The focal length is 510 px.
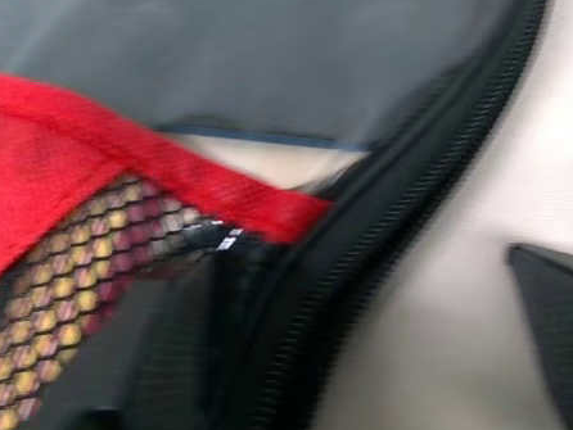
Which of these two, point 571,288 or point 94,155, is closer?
point 571,288

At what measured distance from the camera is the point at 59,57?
138 mm

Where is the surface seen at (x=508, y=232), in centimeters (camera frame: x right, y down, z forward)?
(4.7, 0.4, 10.5)

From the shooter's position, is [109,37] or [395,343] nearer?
[395,343]

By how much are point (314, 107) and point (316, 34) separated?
0.070ft

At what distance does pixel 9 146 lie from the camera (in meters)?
0.118

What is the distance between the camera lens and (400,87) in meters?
0.107

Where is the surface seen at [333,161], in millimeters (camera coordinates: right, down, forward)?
(10, -11, 107)

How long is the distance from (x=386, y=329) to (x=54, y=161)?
0.081 m

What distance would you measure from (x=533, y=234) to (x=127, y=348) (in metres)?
0.083

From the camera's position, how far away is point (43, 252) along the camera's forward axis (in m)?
0.106

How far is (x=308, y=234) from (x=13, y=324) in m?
0.061

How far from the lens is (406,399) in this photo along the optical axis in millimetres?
97

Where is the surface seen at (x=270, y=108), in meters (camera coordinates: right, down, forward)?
(-0.004, -0.024, 0.117)

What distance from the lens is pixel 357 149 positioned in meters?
0.106

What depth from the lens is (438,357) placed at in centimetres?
9.9

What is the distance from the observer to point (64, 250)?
10.5cm

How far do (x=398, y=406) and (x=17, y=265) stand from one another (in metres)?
0.082

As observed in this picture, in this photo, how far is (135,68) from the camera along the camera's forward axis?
5.12 inches

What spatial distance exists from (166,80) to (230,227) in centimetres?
4.7
